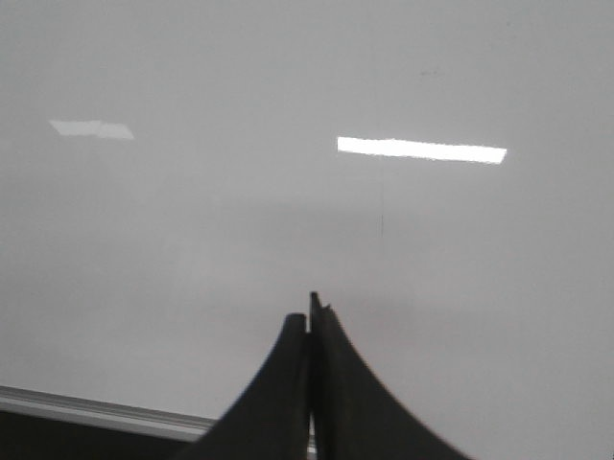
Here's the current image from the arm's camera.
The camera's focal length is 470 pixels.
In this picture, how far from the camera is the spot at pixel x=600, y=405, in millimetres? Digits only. 289
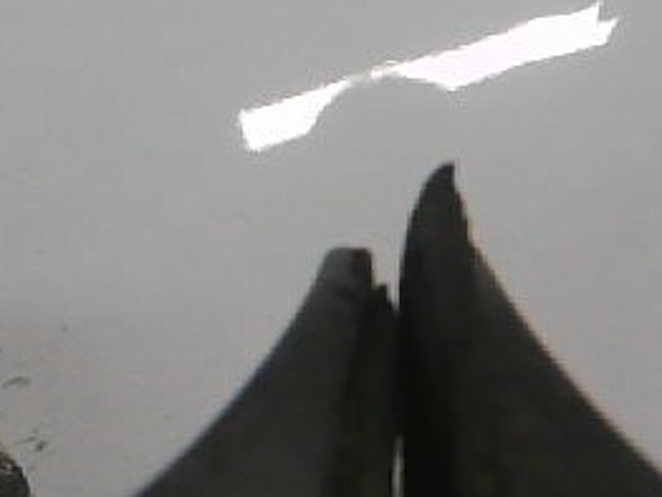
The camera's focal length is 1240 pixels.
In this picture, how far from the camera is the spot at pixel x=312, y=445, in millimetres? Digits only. 88
